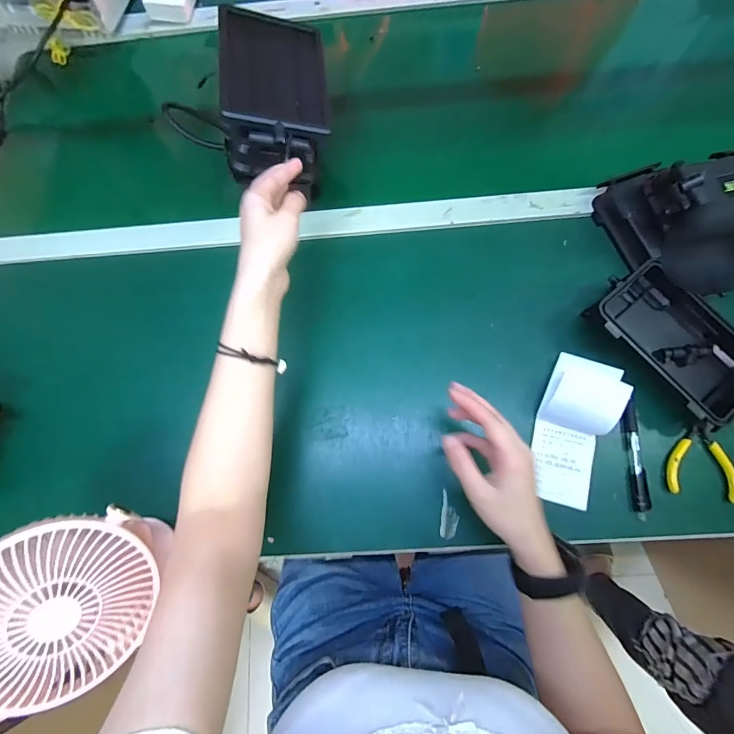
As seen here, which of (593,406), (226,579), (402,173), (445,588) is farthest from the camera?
(402,173)

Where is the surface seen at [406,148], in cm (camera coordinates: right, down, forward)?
(10.2, -56.9, 100.7)

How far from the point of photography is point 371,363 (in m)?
0.501

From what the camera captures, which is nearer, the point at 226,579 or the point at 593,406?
the point at 226,579

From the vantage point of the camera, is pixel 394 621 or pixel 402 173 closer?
pixel 394 621

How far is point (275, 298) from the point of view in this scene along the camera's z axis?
35.3cm

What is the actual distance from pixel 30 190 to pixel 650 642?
55.16 inches

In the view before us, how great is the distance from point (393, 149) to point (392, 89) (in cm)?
12.8

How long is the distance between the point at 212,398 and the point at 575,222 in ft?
1.635

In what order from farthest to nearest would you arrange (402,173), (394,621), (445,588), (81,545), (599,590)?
1. (402,173)
2. (599,590)
3. (445,588)
4. (394,621)
5. (81,545)

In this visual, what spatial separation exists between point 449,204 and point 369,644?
570 mm

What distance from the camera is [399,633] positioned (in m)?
0.455

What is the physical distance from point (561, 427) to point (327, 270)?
347 mm

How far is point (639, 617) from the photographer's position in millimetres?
755

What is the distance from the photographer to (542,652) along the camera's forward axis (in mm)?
360

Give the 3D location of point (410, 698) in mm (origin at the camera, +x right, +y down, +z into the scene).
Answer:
(30, 231, 270)

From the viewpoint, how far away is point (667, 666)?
63.0cm

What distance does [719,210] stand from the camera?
440 mm

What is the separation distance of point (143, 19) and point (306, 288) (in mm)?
582

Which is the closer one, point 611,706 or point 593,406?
point 611,706

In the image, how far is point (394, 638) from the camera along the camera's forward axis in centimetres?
45.0

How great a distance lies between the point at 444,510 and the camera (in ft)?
1.403

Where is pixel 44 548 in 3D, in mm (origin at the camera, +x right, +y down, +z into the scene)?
(-264, 149, 317)
